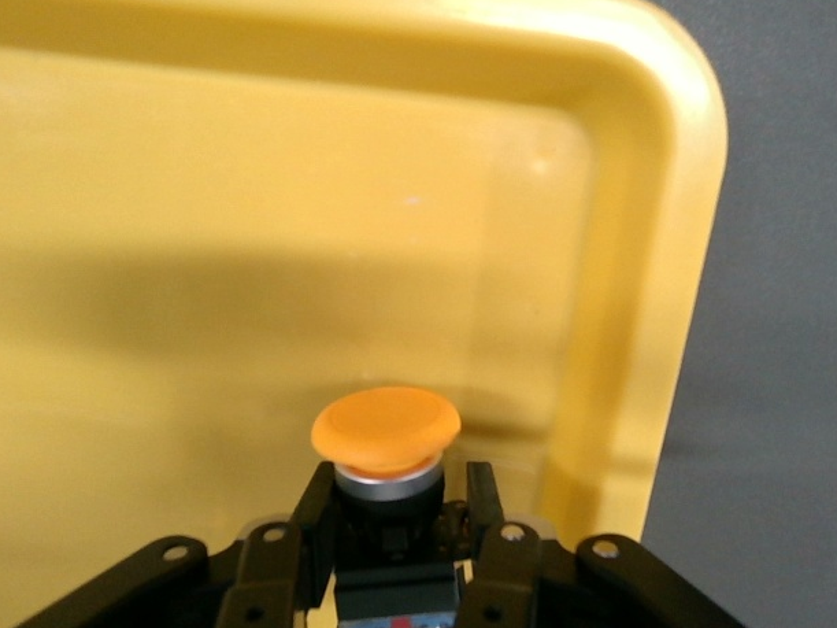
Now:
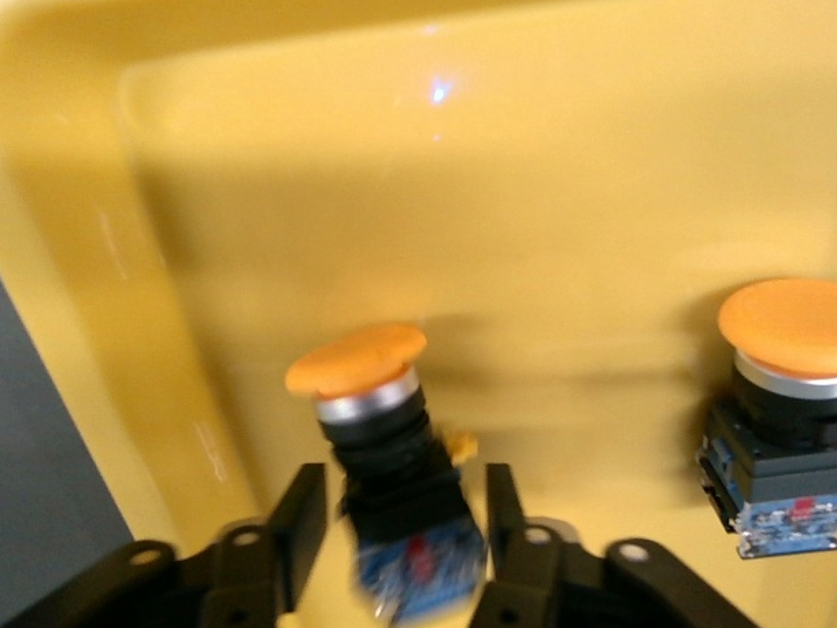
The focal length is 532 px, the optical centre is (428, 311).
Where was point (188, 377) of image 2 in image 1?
out of view
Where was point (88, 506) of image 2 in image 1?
out of view
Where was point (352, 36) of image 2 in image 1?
[69, 62]
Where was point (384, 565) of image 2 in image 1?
moved
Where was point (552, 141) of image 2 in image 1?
[234, 189]
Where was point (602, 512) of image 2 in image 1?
hidden
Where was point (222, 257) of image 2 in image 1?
out of view
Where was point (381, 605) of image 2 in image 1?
out of view
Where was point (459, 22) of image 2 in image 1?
[163, 74]
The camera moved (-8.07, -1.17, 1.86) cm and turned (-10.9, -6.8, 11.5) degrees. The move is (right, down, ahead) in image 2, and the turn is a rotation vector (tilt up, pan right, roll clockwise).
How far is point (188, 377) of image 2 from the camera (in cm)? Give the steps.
Same point in image 1: out of view, so can't triangulate
Estimated depth: about 15.7 cm
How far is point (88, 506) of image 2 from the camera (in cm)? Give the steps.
Same point in image 1: out of view, so can't triangulate
Estimated depth: about 20.3 cm
